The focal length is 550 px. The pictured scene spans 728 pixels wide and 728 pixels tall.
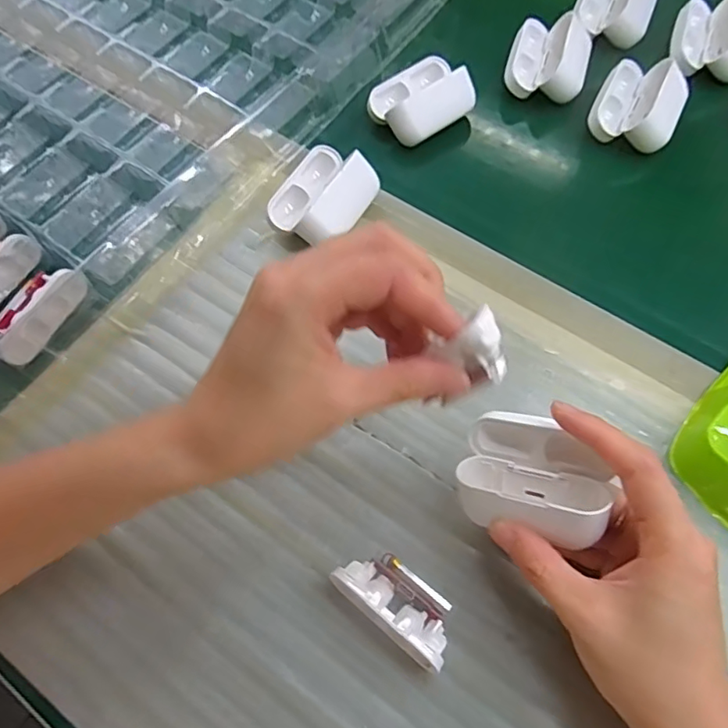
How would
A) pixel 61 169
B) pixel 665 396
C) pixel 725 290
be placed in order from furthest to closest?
pixel 61 169 > pixel 725 290 > pixel 665 396

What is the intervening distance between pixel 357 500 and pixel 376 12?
1.183 ft

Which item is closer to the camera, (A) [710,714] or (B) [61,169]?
(A) [710,714]

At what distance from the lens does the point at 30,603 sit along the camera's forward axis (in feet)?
0.87

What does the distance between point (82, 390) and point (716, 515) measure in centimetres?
34.7

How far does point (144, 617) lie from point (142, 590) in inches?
0.49

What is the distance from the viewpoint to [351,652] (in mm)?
246

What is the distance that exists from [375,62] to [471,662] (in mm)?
393

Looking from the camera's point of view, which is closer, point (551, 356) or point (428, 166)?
point (551, 356)

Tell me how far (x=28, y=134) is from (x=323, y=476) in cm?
32.3

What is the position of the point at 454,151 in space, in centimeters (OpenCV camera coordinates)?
(6.3, -14.6, 39.4)

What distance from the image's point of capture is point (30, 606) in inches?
10.49

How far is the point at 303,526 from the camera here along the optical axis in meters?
0.27

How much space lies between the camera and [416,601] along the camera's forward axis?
0.24 m

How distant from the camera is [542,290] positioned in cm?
33.9

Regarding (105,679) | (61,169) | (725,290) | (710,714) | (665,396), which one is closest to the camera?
(710,714)

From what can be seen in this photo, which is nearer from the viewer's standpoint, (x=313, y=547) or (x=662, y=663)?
(x=662, y=663)

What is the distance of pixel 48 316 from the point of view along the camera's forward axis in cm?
32.5

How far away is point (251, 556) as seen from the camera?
0.27 meters

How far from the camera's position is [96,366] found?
1.062 feet

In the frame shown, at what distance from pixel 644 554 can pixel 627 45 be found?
38.3cm

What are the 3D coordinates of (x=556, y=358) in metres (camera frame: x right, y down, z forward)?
(0.108, -0.002, 0.307)

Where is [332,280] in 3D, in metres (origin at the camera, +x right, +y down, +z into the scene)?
(-0.010, -0.028, 0.187)
